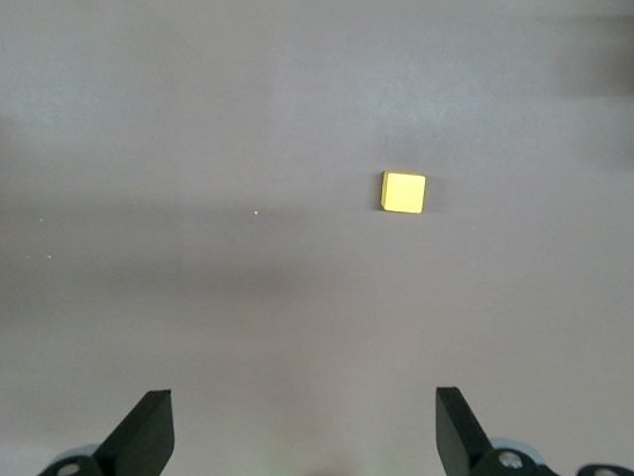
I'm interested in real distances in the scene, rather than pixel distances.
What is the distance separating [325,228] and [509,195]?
0.874 ft

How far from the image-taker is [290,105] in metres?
0.614

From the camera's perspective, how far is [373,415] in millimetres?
703

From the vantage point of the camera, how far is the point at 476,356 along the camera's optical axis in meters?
0.673

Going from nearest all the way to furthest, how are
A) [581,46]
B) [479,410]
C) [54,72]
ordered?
[581,46] → [54,72] → [479,410]

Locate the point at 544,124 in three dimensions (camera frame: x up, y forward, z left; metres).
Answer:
(0.156, 0.598, -0.313)

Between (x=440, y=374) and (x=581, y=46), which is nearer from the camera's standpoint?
(x=581, y=46)

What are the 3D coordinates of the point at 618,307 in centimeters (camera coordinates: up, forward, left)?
(-10.4, 64.4, -44.9)

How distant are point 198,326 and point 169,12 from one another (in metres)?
0.446

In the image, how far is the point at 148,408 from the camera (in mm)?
138

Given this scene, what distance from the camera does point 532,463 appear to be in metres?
0.103

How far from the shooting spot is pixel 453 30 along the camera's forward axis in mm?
581

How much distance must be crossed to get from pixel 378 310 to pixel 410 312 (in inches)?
1.91

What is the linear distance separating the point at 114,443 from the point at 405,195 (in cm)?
51.3

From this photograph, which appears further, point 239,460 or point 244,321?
point 239,460

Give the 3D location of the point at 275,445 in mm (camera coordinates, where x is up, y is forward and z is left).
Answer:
(-335, 725, 67)

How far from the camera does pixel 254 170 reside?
0.635m

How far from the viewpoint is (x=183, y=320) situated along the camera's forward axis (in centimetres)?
68.9

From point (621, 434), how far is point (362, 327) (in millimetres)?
452

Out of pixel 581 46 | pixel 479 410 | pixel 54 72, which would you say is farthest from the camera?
pixel 479 410

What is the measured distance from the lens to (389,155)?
62.0 cm

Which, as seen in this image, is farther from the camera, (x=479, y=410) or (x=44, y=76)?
(x=479, y=410)

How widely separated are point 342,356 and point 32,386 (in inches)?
19.58
